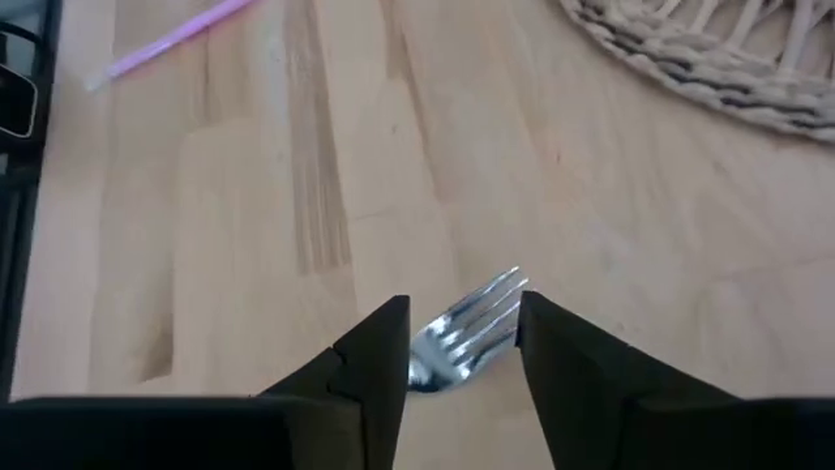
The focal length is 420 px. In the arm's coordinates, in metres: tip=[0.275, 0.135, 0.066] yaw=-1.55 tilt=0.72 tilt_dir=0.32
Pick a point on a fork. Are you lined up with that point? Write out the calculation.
Fork: pixel (465, 338)
Where the gripper would land if lowered vertically: (488, 335)
Error right in the image ≈ -0.010 m
Error up in the image ≈ -0.002 m
Image right, in the arm's axes = (cos(yaw), sin(yaw)) = (cos(-1.55), sin(-1.55)) = (0.021, -1.000)
Image up, in the arm's axes = (-sin(yaw), cos(yaw)) = (1.000, 0.021)
Move = error right * image right + error up * image up = -0.010 * (0.021, -1.000) + (-0.002) * (1.000, 0.021) = (-0.002, 0.010) m
Target = tip + move = (0.275, 0.135) + (-0.002, 0.010) = (0.273, 0.145) m
Length of the move = sqrt((-0.002)^2 + 0.010^2) = 0.010 m
Lined up (within 0.02 m)? 0.010 < 0.02, so yes
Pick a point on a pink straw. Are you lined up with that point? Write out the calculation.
Pink straw: pixel (140, 56)
Where the gripper would land if lowered vertically: (488, 335)
Error right in the image ≈ -0.208 m
Error up in the image ≈ 0.174 m
Image right, in the arm's axes = (cos(yaw), sin(yaw)) = (cos(-1.55), sin(-1.55)) = (0.021, -1.000)
Image up, in the arm's axes = (-sin(yaw), cos(yaw)) = (1.000, 0.021)
Move = error right * image right + error up * image up = -0.208 * (0.021, -1.000) + 0.174 * (1.000, 0.021) = (0.170, 0.212) m
Target = tip + move = (0.275, 0.135) + (0.170, 0.212) = (0.445, 0.347) m
Length of the move = sqrt(0.170^2 + 0.212^2) = 0.272 m
Lined up (within 0.02 m)? 0.272 >= 0.02, so no
